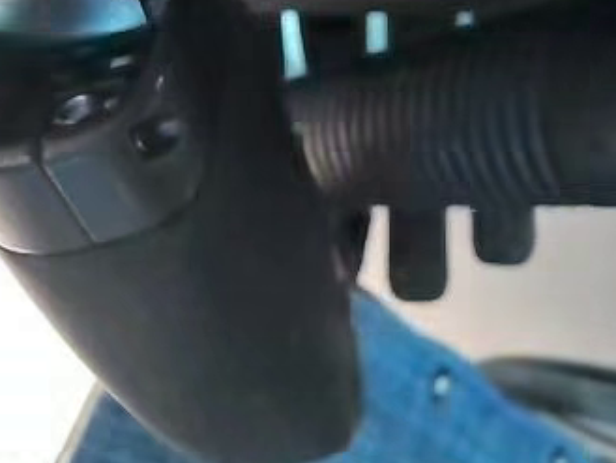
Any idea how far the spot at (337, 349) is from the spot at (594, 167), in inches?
It comes to 1.8 inches.
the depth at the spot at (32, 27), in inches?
It's about 2.3 inches away.
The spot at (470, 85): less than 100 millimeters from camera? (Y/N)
Y
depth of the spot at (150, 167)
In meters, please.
0.058 meters from the camera.
